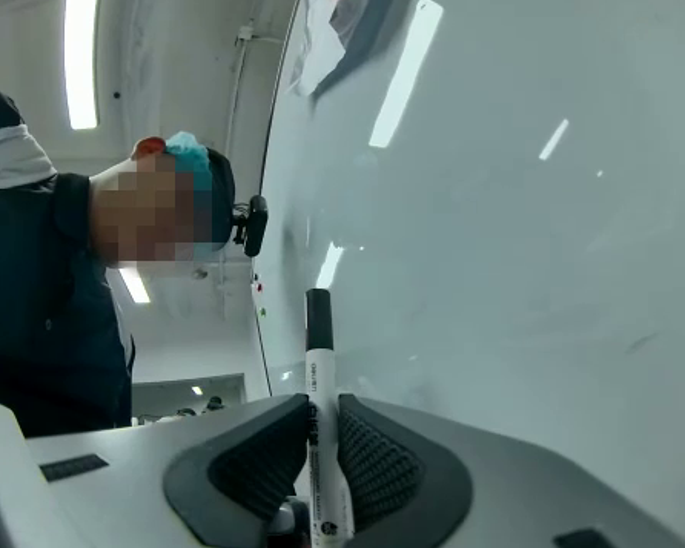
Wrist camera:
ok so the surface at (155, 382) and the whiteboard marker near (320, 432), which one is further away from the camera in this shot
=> the surface at (155, 382)
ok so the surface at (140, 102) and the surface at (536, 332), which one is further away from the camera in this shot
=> the surface at (140, 102)
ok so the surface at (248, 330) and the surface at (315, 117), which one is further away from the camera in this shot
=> the surface at (248, 330)
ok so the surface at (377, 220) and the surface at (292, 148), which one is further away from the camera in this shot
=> the surface at (292, 148)
